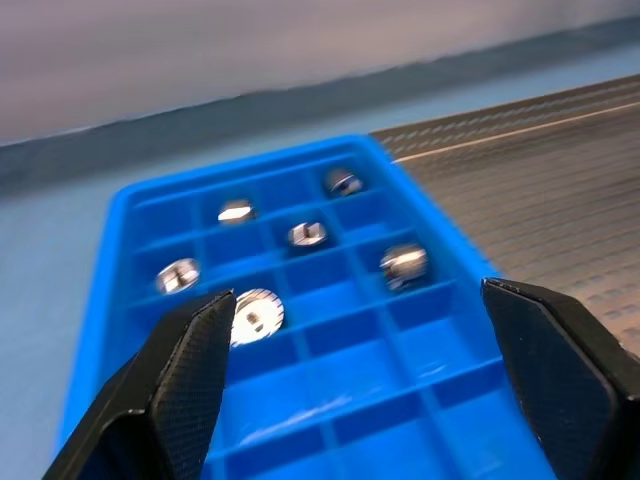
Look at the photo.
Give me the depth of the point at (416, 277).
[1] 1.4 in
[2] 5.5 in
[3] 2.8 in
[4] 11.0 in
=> 4
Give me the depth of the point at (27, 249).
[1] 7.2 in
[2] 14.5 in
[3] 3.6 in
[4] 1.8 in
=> 2
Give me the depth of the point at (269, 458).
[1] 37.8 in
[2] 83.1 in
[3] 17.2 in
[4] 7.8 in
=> 4
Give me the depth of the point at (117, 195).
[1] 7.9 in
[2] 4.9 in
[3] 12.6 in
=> 3
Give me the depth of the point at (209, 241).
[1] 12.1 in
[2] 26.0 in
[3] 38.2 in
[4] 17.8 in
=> 1
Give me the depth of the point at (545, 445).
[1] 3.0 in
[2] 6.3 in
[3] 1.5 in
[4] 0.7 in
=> 1
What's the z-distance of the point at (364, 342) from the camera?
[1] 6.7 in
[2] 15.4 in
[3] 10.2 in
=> 3
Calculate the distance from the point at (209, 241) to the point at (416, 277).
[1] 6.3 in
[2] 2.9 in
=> 1
